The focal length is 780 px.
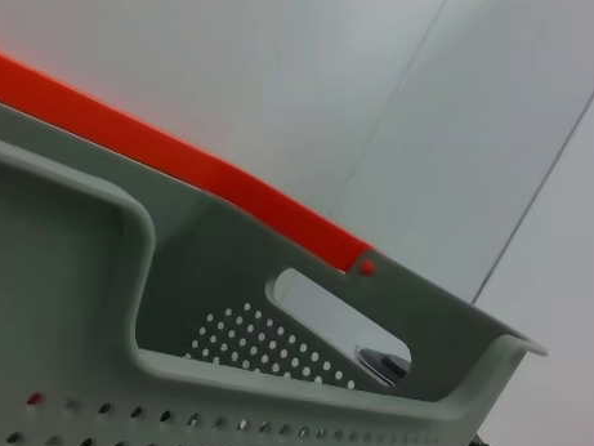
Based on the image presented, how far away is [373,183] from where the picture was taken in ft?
2.258

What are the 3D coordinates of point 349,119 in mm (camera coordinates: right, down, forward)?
(42, -82, 625)

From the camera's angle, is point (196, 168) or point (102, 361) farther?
point (196, 168)

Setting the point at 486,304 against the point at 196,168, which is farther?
the point at 486,304

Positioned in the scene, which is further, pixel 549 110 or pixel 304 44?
pixel 549 110

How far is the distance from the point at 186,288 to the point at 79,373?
0.333 meters

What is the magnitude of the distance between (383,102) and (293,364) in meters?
0.261

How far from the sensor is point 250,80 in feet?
1.741

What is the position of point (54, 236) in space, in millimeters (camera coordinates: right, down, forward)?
(-49, 3, 158)

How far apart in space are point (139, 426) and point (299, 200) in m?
0.433

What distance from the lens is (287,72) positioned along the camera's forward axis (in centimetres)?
55.2

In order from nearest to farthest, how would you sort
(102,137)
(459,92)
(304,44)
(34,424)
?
(34,424), (102,137), (304,44), (459,92)

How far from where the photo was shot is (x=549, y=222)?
0.930 m

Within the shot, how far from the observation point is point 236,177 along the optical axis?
0.513 meters

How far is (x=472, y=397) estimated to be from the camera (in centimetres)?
32.9

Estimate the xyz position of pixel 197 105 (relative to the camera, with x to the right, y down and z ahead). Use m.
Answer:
(-0.064, -0.077, 0.507)

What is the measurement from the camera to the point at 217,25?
489mm

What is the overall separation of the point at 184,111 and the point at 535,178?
21.09 inches

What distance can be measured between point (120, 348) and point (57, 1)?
0.287 m

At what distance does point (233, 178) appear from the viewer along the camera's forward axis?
0.513m

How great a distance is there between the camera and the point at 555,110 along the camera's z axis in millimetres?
871

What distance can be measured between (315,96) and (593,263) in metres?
0.466

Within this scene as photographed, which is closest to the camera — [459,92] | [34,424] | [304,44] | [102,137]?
[34,424]
